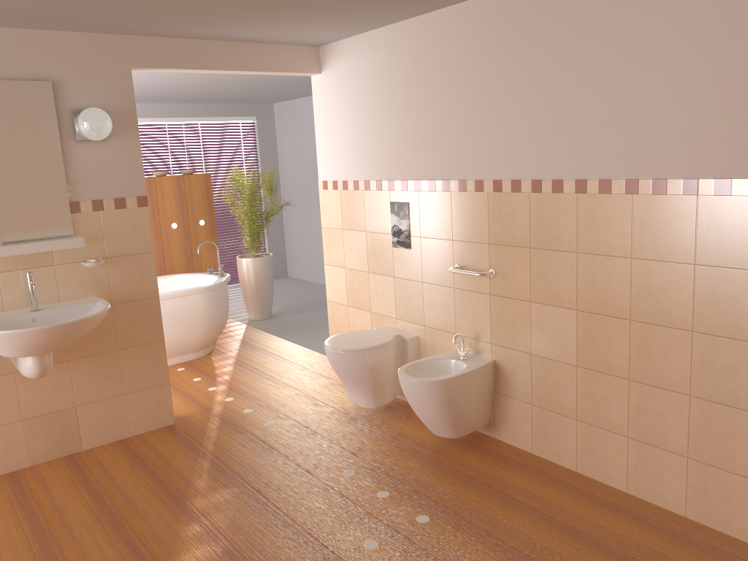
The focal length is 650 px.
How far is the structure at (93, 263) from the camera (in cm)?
354.3
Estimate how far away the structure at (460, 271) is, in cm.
342.5
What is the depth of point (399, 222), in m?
3.88
